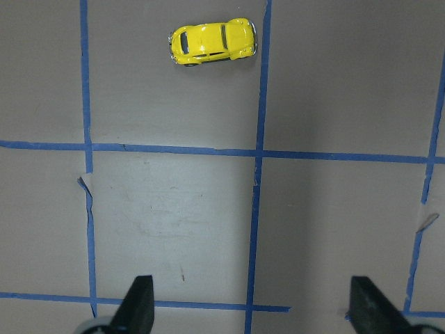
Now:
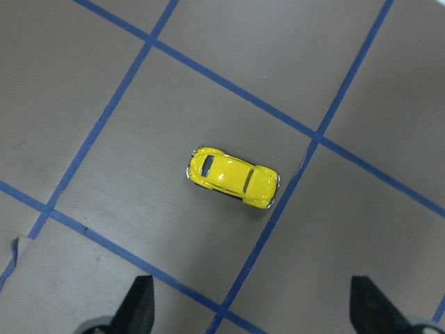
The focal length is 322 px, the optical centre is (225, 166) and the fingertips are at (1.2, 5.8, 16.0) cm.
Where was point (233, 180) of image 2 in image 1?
[211, 42]
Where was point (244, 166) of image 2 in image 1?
[214, 26]
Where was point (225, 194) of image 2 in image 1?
[214, 61]
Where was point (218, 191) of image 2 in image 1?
[206, 61]
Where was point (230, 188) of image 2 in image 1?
[213, 50]
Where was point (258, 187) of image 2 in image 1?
[236, 38]
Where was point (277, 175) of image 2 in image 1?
[248, 21]
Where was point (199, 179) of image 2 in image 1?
[185, 58]
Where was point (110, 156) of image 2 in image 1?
[108, 80]
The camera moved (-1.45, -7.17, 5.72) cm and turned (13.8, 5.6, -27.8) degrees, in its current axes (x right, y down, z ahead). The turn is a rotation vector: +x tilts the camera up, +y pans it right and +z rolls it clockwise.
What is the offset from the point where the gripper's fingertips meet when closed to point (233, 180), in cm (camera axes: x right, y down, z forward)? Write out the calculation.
Match in image 1: (211, 42)
Lens distortion: small
Without the rotation = (211, 42) rotated by (-13.8, -5.6, 27.8) degrees = (220, 122)
Disparity in y = 122 - 180 = -58 px
Pixels from centre = 122 - 166 = -44 px
Depth = (focal length * move down - pixels from centre * move ahead) / disparity = (322 * (-7.17) - (-44) * 5.72) / (-58) = (-2308.74 - (-251.68)) / (-58) = -2057.06 / (-58) = 35.5 cm
Right of the camera = (x - centre x) * depth / focal length = (233 - 225) * 35.5 / 322 = 0.9 cm
Down from the camera = (y - centre y) * depth / focal length = (180 - 166) * 35.5 / 322 = 1.5 cm
From the fingertips = (right, down, depth) - fingertips = (0.9, 1.5, 35.5) - (1.2, 5.8, 16.0) = (-0.3, -4.3, 19.5) cm
Between the fingers? no
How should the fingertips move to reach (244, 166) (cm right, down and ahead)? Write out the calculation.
Match in image 1: (214, 26)
Lens distortion: small
Without the rotation = (214, 26) rotated by (-13.8, -5.6, 27.8) degrees = (230, 111)
Disparity in y = 111 - 166 = -55 px
Pixels from centre = 111 - 166 = -55 px
Depth = (focal length * move down - pixels from centre * move ahead) / disparity = (322 * (-7.17) - (-55) * 5.72) / (-55) = (-2308.74 - (-314.6)) / (-55) = -1994.14 / (-55) = 36.3 cm
Right of the camera = (x - centre x) * depth / focal length = (244 - 225) * 36.3 / 322 = 2.1 cm
Down from the camera = (y - centre y) * depth / focal length = (166 - 166) * 36.3 / 322 = 0.0 cm
From the fingertips = (right, down, depth) - fingertips = (2.1, 0.0, 36.3) - (1.2, 5.8, 16.0) = (0.9, -5.8, 20.3) cm
Between the fingers? no
